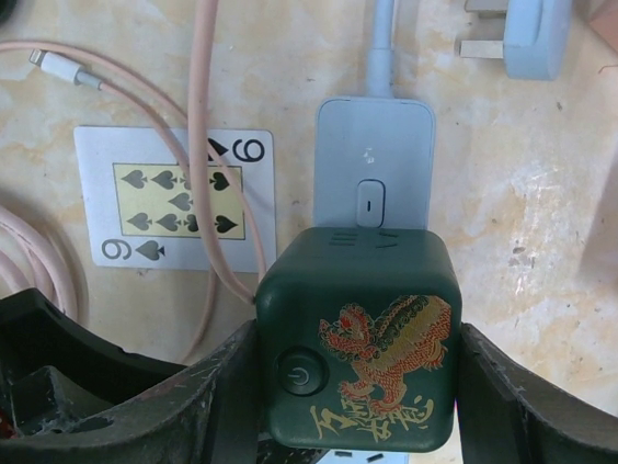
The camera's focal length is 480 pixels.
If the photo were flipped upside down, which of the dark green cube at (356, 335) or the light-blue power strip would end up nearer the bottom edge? the light-blue power strip
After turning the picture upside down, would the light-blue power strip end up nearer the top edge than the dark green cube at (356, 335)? no
